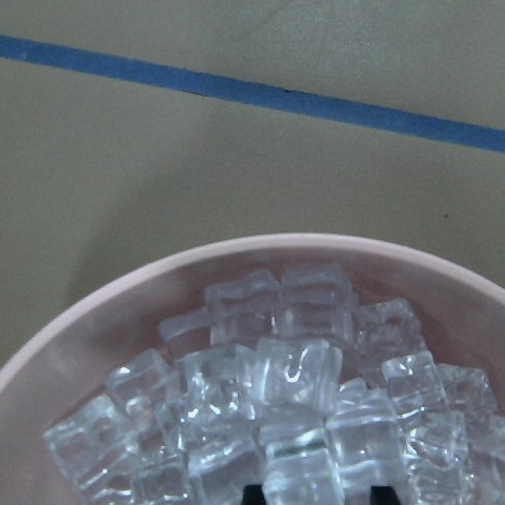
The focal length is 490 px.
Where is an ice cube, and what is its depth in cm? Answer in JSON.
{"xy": [319, 297], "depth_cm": 16.3}
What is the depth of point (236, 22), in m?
0.219
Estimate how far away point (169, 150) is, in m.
0.220
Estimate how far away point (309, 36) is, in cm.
21.9
